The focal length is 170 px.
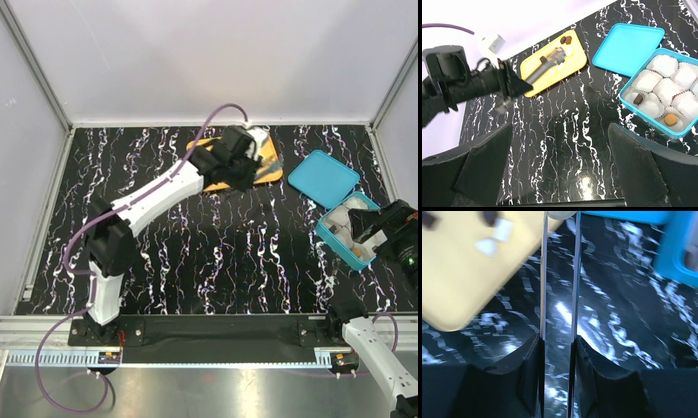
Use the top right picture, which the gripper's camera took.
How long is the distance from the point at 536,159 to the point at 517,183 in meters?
0.115

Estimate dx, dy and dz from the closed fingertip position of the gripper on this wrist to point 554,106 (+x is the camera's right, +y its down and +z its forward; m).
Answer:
(-0.027, -0.014, 0.499)

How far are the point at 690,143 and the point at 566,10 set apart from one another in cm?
67.4

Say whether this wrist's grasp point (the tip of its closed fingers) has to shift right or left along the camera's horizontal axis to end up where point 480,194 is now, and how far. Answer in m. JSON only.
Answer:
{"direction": "left", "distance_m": 0.042}

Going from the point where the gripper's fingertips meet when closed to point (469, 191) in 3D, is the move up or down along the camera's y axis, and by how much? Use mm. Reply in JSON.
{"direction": "down", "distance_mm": 22}

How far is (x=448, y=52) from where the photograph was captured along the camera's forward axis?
0.306 metres

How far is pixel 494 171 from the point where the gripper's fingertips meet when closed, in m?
0.063

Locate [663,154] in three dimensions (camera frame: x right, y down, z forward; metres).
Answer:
(0.046, 0.023, 0.076)

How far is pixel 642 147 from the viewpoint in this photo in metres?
0.089

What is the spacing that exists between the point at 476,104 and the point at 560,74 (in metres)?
0.532

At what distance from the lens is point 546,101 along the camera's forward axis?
0.678 meters

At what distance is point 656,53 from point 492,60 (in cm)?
44.9

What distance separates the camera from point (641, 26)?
0.577 m

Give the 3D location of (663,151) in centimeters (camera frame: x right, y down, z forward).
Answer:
(4.9, 2.3, 8.1)

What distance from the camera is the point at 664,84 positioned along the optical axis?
45.5 centimetres

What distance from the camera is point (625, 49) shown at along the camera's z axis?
0.581 metres

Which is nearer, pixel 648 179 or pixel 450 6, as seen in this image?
pixel 648 179

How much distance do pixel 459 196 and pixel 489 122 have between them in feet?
2.631

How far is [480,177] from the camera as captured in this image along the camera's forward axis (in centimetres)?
9.1

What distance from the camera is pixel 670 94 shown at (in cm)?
43.8

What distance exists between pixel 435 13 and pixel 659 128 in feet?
3.052

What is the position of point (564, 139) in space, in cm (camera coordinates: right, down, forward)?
(0.8, 11.7, 57.8)

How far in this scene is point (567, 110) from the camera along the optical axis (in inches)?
24.15

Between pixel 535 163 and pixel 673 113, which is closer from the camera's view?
pixel 673 113

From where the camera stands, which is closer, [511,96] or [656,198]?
[656,198]

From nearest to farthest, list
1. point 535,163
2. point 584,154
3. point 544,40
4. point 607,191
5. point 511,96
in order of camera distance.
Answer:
point 511,96 < point 607,191 < point 584,154 < point 535,163 < point 544,40

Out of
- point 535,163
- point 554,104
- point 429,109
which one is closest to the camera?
point 429,109
